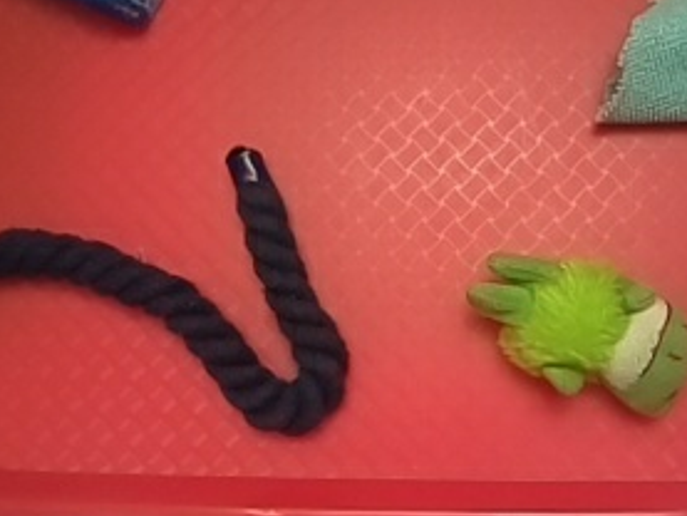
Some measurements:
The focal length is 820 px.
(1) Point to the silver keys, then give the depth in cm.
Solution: Can't see any silver keys.
(2) Is the gap between the camera and the tray at (405, 502) smaller than 50 cm? Yes or no?
Solution: Yes.
(3) Kindly provide the distance between the point at (668, 427) and the green plush toy at (584, 328). Answer in cm.
Solution: 5.3 cm.
